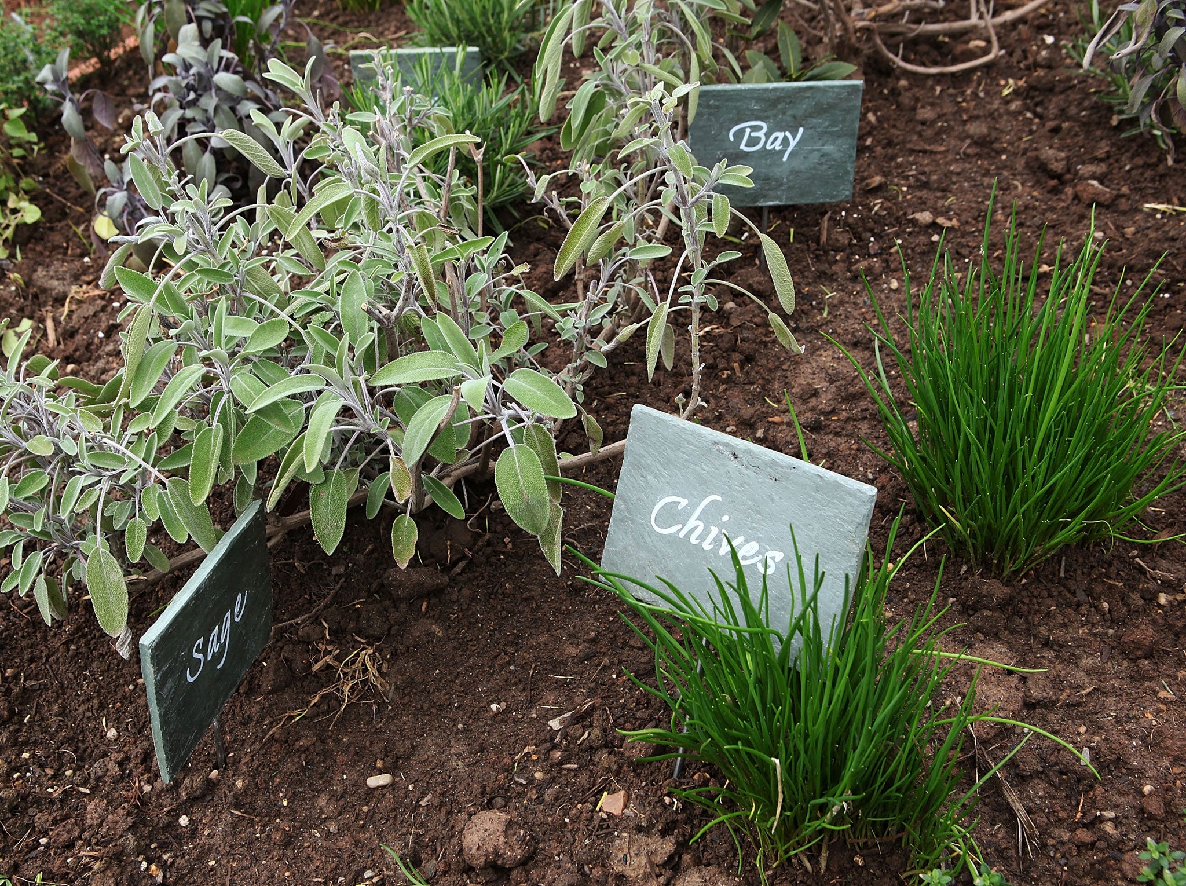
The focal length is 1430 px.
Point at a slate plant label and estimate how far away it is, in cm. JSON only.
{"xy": [207, 639], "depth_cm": 70.0}
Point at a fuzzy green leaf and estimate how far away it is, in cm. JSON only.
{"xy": [523, 487], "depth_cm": 68.7}
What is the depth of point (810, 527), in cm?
68.3
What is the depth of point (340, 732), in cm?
78.9
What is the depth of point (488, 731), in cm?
78.2
